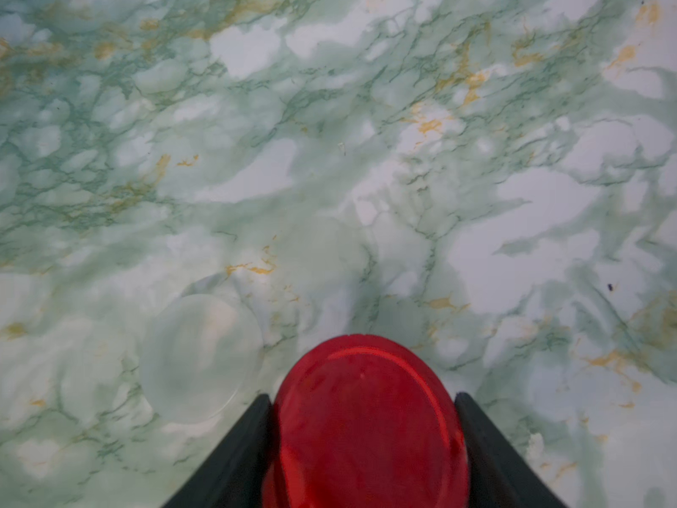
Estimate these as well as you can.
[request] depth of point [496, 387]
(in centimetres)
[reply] 13.3 cm
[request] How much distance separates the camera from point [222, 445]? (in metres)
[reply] 0.072 m
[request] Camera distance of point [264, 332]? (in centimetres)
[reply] 15.1 cm
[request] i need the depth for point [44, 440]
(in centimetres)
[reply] 15.4 cm
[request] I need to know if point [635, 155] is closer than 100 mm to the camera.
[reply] no
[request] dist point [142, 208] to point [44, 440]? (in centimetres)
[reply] 11.9 cm
